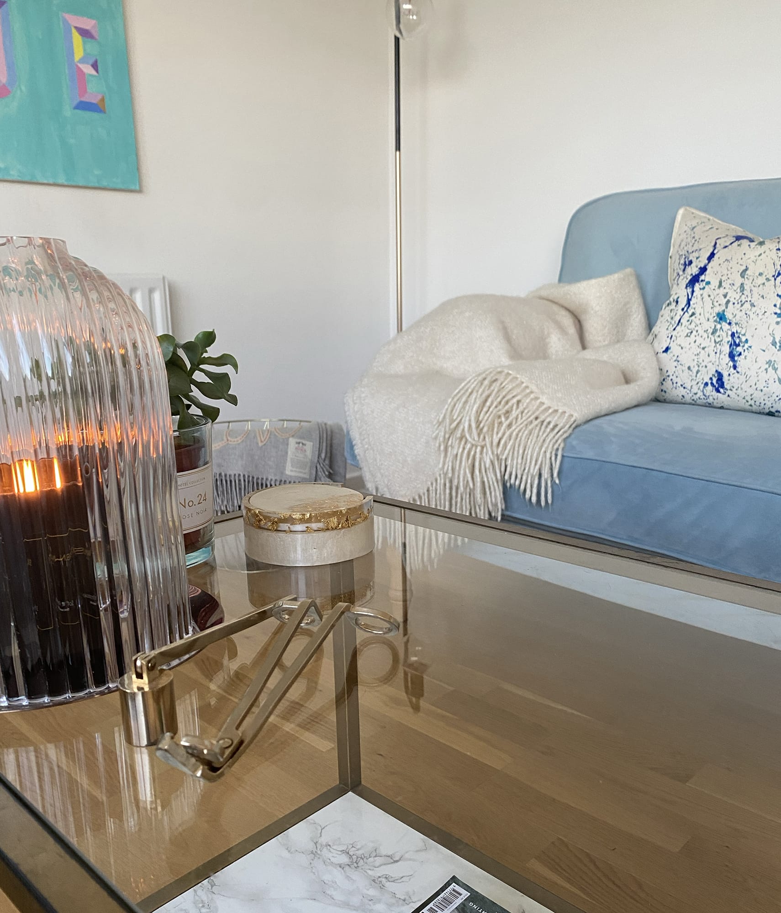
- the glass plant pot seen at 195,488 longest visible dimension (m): 0.101
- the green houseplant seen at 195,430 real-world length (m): 0.156
